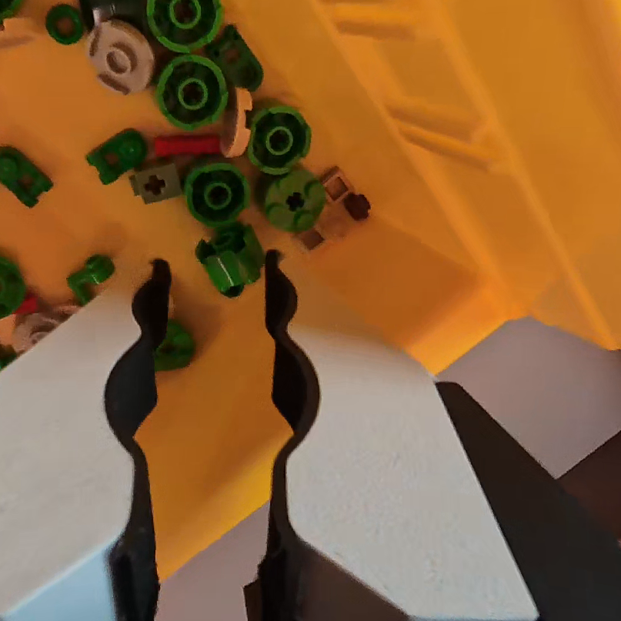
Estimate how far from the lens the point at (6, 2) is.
Its depth is about 11.5 cm.
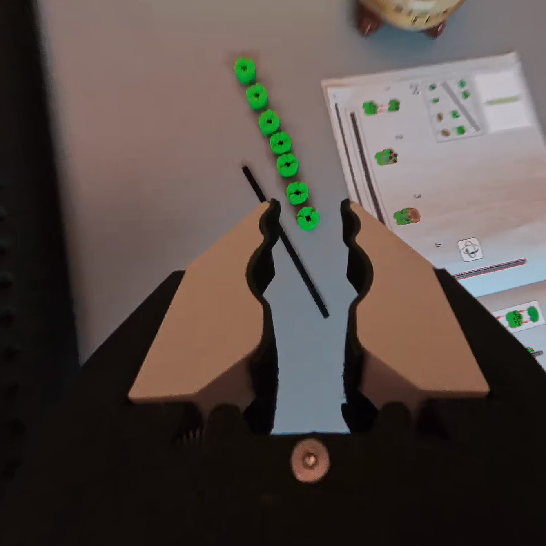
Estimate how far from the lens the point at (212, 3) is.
Its depth is about 25.3 cm.
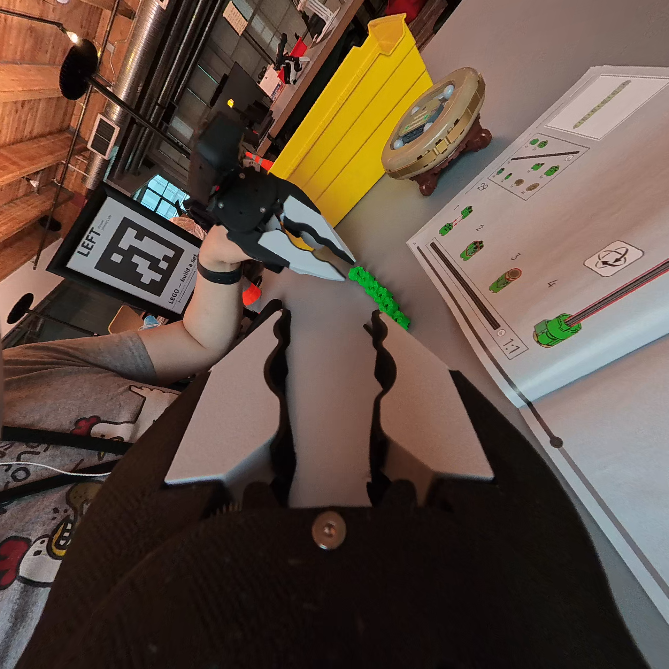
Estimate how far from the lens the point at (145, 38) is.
Its depth is about 434.4 cm.
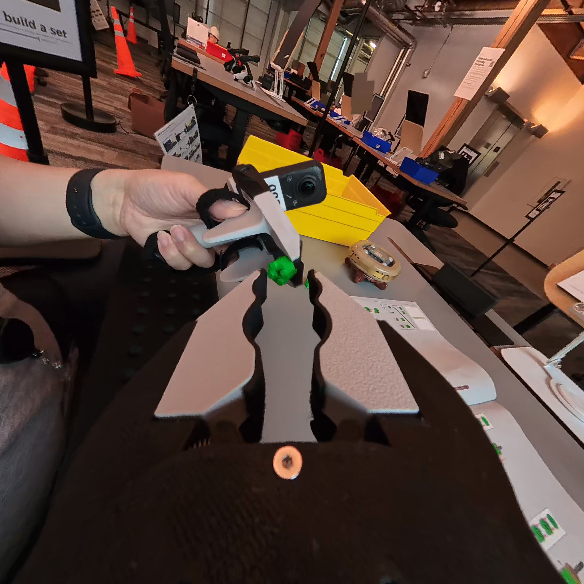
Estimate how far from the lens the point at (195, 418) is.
Its depth is about 6.2 cm.
